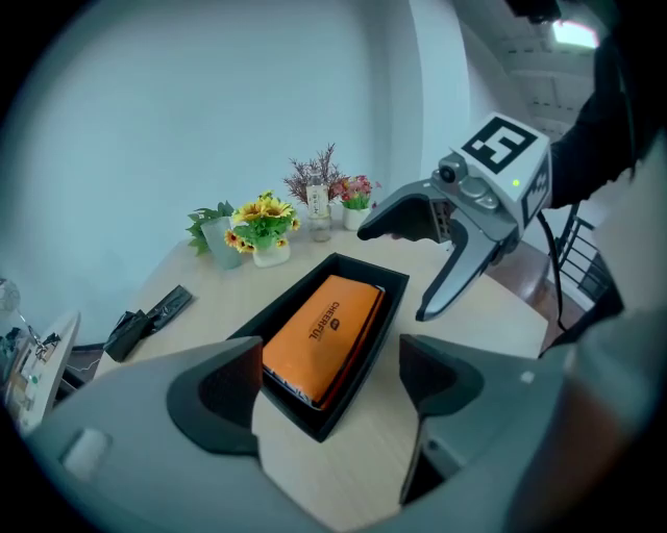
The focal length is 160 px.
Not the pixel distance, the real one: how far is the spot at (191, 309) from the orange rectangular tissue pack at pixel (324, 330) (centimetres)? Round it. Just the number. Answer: 35
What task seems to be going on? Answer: Packing or unpacking a box
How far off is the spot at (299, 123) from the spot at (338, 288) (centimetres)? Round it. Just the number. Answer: 88
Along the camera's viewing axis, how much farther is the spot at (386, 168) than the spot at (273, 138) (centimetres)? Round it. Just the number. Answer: 28
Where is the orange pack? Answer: The orange pack is in the black box on the table.
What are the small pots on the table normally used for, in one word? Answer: Planting
